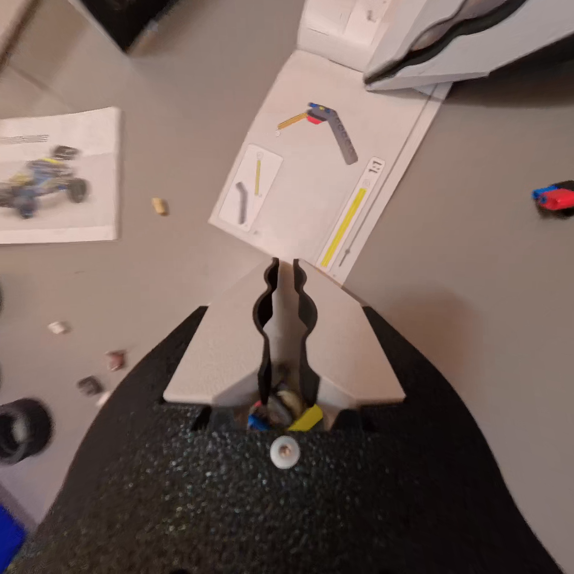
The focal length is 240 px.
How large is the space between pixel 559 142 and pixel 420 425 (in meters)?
0.189

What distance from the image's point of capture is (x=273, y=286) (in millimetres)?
126

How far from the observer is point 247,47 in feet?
0.569

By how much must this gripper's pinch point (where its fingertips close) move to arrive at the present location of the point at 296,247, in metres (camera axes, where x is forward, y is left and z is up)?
(0.008, -0.006, 0.012)

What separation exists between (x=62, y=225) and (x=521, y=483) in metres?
0.345

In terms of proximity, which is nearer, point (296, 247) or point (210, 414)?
point (210, 414)

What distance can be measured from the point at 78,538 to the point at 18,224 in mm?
253

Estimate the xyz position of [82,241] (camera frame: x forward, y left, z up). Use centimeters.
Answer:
(18.5, 15.7, 3.5)

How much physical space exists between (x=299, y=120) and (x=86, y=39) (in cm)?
19.5

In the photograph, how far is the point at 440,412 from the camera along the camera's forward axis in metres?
0.061

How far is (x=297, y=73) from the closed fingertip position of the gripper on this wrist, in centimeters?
13.4

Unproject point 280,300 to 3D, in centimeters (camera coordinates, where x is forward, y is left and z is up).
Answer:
(16.0, 0.4, -0.9)

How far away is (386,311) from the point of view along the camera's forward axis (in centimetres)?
14.9

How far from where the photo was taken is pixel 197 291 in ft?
0.557

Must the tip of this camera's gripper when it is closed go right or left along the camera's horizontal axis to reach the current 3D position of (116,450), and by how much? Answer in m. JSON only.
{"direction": "left", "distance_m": 0.038}

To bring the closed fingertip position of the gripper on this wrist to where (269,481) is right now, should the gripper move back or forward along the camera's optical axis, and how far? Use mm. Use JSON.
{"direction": "back", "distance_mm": 107}

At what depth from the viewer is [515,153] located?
5.61 inches

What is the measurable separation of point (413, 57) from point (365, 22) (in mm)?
45

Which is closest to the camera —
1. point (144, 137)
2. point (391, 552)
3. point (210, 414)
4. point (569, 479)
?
point (391, 552)

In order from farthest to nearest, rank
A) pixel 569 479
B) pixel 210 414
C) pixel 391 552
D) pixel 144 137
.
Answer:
pixel 144 137 → pixel 569 479 → pixel 210 414 → pixel 391 552

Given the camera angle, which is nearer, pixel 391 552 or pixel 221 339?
pixel 391 552

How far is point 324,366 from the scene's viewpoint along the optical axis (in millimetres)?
73

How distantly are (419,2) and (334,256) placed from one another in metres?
0.127

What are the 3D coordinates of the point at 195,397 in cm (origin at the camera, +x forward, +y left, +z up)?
(6.4, 2.4, -2.9)

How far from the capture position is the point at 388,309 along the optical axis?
0.149 metres

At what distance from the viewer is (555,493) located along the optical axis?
0.129 metres

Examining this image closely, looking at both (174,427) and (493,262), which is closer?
(174,427)
